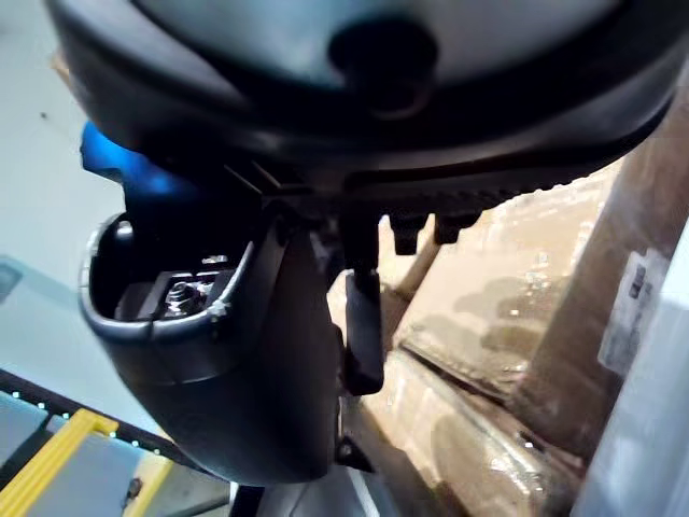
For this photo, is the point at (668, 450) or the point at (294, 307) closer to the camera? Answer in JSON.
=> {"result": "point at (294, 307)"}
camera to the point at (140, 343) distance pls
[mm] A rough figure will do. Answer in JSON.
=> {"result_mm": 49}
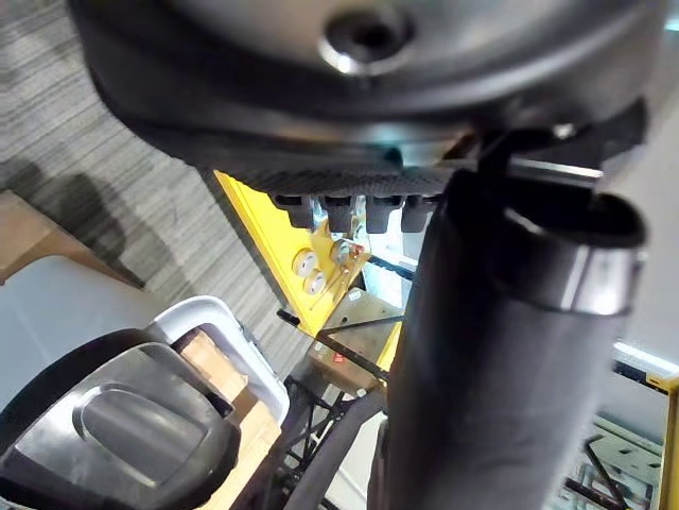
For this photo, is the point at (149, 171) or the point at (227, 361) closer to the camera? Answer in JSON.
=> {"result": "point at (227, 361)"}
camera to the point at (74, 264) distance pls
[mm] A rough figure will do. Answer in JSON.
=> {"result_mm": 480}
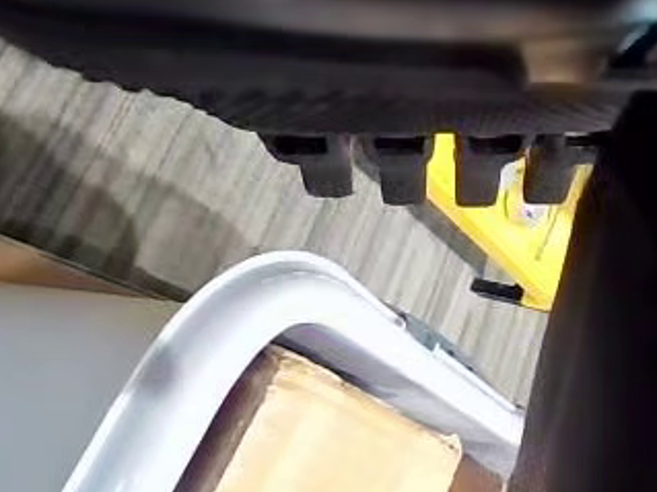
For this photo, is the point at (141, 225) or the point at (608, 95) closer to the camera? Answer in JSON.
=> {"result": "point at (608, 95)"}
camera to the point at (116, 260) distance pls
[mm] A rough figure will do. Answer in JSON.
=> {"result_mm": 800}
